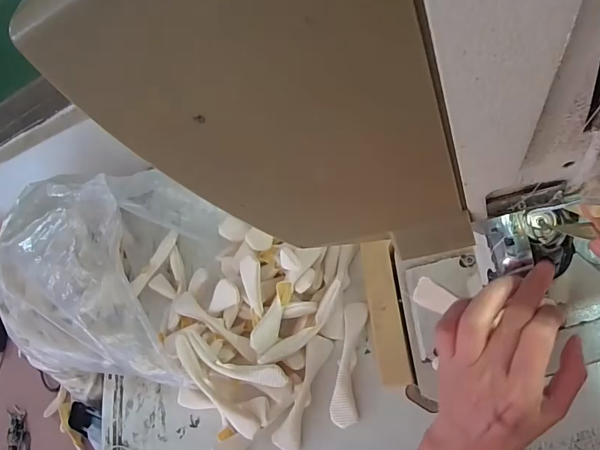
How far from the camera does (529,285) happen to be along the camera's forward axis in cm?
24.1

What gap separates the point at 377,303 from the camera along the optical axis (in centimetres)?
46.4

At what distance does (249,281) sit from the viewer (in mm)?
480

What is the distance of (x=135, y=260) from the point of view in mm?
634

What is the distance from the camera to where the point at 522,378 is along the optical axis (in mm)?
214

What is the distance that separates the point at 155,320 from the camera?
0.58 metres

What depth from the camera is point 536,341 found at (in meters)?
0.21

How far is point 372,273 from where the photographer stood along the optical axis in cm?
48.1

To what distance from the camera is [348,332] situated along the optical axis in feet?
1.51
